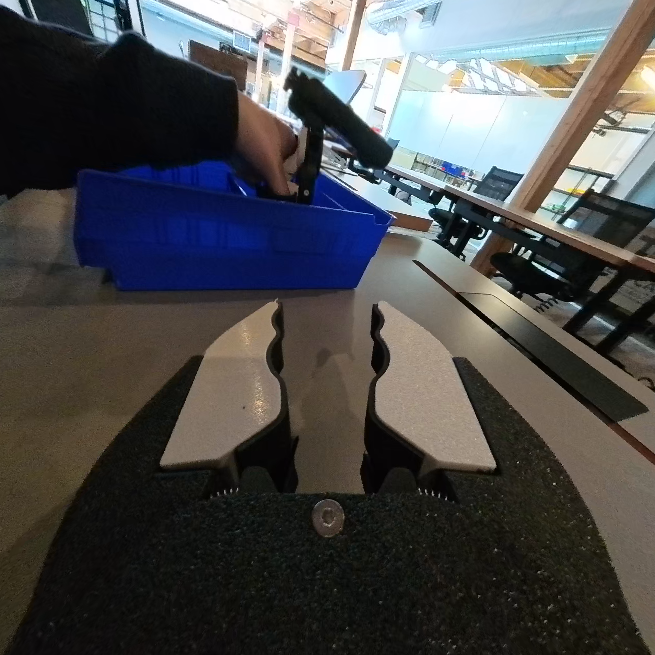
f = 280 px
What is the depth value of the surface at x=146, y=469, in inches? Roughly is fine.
Around 2 inches
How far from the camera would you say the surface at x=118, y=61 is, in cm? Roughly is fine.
Around 18 centimetres
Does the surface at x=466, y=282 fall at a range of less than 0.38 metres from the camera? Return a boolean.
False
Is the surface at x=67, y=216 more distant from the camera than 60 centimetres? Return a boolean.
False
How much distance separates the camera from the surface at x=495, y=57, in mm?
Around 4102 millimetres
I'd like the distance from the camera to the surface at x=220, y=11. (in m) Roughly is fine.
Around 4.63 metres
